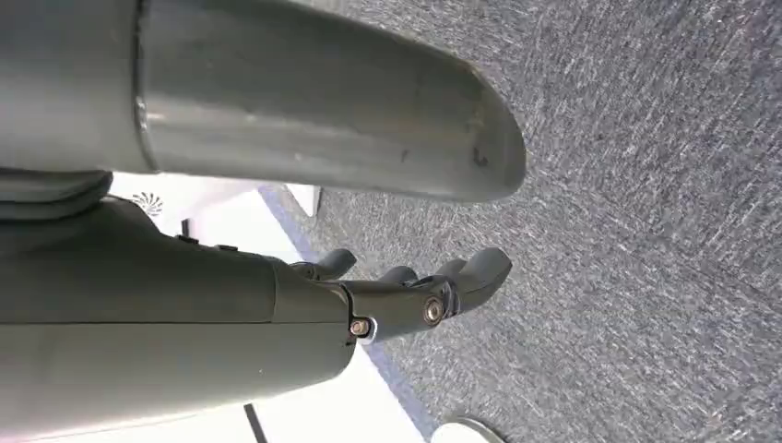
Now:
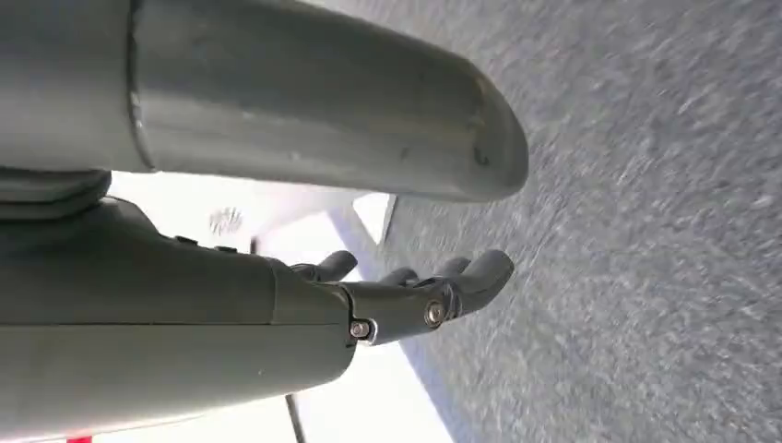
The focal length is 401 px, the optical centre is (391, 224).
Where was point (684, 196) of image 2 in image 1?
[571, 150]
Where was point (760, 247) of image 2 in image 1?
[629, 191]
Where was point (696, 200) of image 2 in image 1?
[581, 153]
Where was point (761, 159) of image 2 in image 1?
[626, 113]
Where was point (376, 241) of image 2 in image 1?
[309, 215]
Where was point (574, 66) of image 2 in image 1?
[476, 32]
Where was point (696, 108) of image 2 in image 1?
[577, 69]
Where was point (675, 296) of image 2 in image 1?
[569, 241]
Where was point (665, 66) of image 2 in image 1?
[551, 31]
